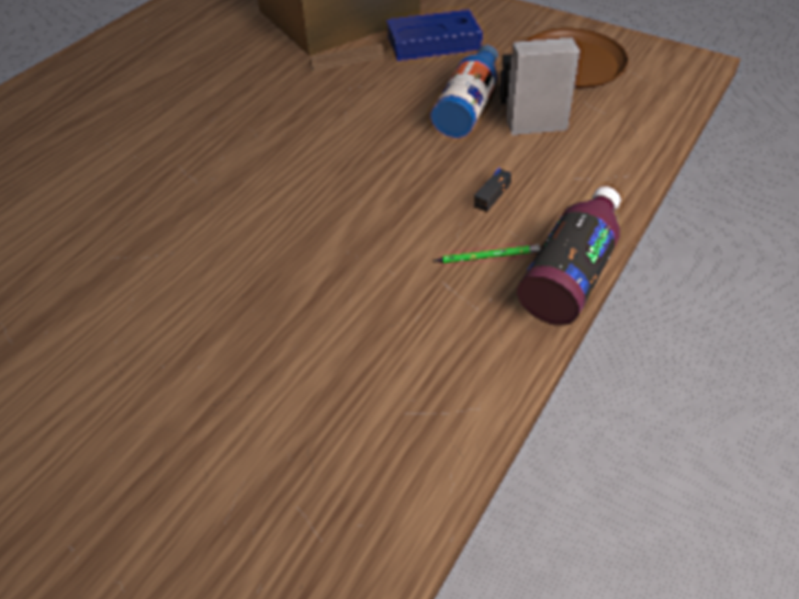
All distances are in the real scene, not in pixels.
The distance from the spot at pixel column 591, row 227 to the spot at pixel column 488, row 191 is 15.1 cm.
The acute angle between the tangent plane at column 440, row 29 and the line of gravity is 86°.
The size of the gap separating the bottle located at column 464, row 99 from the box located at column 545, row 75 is 3.1 cm.
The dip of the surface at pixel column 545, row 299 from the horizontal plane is 90°.
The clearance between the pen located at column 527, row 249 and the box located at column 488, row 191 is 6.6 cm.
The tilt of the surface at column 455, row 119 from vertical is 1°.
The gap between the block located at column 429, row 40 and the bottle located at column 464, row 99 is 5.1 cm.
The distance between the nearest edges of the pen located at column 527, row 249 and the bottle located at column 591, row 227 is 1.8 cm.
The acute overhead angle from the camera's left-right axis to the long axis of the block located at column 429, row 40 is 12°.
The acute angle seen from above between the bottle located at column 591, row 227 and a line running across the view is 60°.
